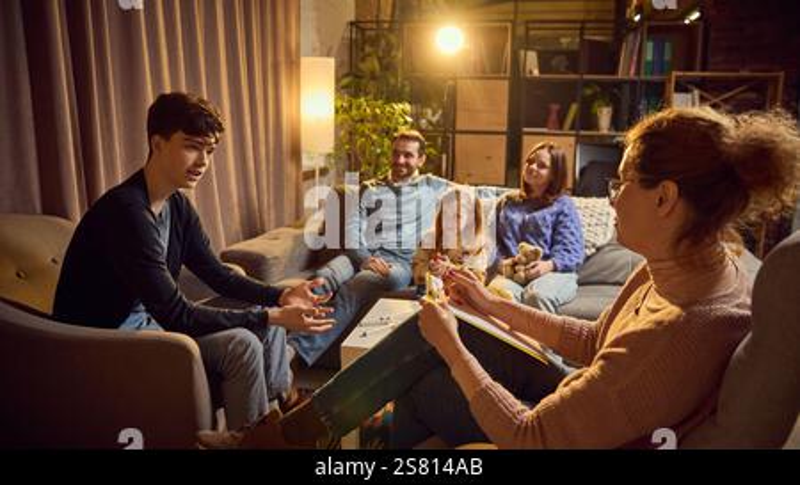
> What depth would a depth sensor at the camera report for the throw pillow at (594, 222)? Measure in metres. A rough figure will do. Return JSON.
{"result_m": 4.6}
> Which is farther from the spot the photo was taken from, the sofa at (299, 260) or point (751, 361)? Return JSON.
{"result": "sofa at (299, 260)"}
> What's the range from the camera to point (214, 52)? Measure in metres. A rough figure will do. Return JSON.
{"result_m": 4.3}
> Which object lies further away from the lens, point (715, 263) or point (744, 70)? Return JSON.
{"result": "point (744, 70)"}
> Distance from the sofa at (299, 260) to the throw pillow at (594, 222)? Measure in metres. A rough figure will do. Return JSON.
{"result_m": 1.4}
